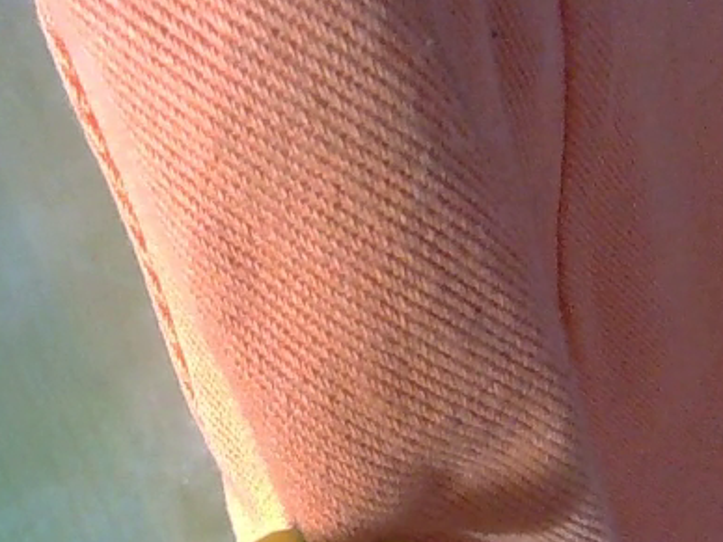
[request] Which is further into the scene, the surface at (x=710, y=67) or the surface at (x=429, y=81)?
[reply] The surface at (x=710, y=67) is further away.
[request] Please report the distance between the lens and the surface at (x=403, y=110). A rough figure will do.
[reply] The depth is 8 centimeters.
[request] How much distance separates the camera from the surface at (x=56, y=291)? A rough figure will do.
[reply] It's about 11 centimeters away.
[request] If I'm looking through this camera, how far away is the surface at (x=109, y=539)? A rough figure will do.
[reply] About 11 centimeters.
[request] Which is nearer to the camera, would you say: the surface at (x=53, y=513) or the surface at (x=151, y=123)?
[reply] The closer one is the surface at (x=151, y=123).
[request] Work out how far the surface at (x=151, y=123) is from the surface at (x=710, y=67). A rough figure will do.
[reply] Close to 12 centimeters.
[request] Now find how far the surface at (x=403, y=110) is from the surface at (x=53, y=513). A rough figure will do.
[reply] It's about 8 centimeters.
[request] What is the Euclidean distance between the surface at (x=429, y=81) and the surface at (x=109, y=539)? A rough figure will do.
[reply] Around 9 centimeters.
